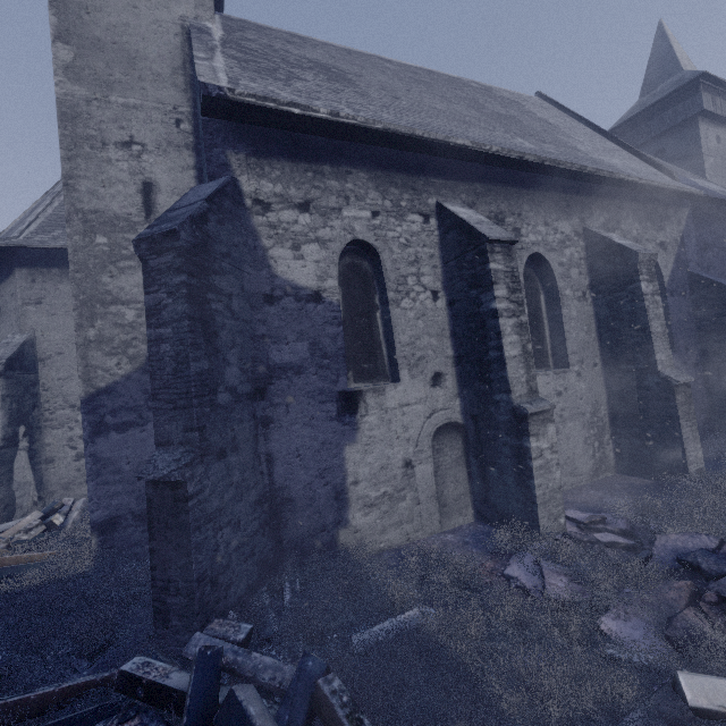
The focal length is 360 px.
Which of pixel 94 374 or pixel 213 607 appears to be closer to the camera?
pixel 213 607

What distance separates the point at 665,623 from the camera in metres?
3.61

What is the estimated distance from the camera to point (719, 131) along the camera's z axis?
731 inches

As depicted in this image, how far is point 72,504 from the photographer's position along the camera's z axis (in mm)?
9273

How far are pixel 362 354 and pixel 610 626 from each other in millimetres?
4840

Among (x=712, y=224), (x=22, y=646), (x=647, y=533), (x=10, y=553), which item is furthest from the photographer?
(x=712, y=224)

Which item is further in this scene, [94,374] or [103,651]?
[94,374]

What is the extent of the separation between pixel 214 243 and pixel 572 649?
6.01 meters

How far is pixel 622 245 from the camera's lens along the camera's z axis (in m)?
8.09

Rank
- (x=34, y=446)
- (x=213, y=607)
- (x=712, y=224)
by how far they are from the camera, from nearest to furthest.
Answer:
(x=213, y=607) → (x=34, y=446) → (x=712, y=224)

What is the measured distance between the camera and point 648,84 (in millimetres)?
19969

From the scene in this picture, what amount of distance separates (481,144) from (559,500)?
21.5ft

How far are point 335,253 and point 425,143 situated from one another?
269 centimetres

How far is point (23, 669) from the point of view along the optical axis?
3.86m

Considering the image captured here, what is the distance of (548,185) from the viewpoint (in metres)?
8.49

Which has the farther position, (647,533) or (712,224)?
(712,224)

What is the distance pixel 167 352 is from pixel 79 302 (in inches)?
154

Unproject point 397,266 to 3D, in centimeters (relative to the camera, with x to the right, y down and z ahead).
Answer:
(64, -179, 671)

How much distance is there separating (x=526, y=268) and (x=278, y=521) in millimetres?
7545

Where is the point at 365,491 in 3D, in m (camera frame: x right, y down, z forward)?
(0.05, 2.17, 6.13)

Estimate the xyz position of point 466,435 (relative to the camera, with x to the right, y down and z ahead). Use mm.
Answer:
(2013, 1397, 7039)

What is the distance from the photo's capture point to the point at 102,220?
6992 millimetres

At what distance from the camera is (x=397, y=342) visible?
6.59 meters
